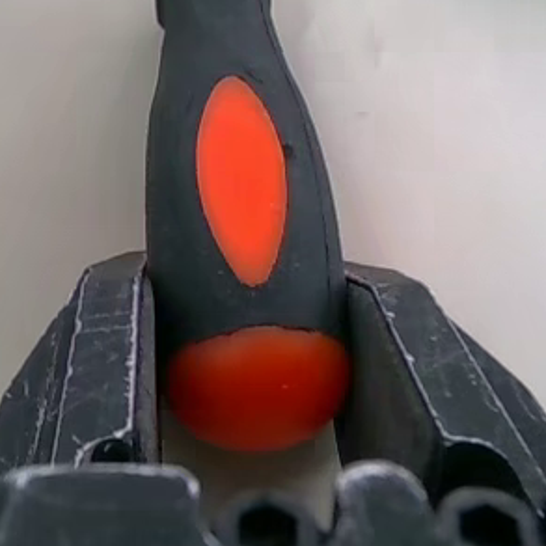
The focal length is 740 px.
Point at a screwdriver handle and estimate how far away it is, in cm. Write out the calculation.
Position in the image: (243, 243)
Opposite edges: (147, 193), (324, 170)
Apparent size = √((324 − 147)² + (193 − 170)²) = 178 px
Physical size ≈ 2.2 cm
Depth = focal length × physical size / apparent size = 740 × 2.2 / 178 = 9.1 cm
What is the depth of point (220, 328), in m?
0.083
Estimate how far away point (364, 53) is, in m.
0.134
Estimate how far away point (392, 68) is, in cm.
13.2
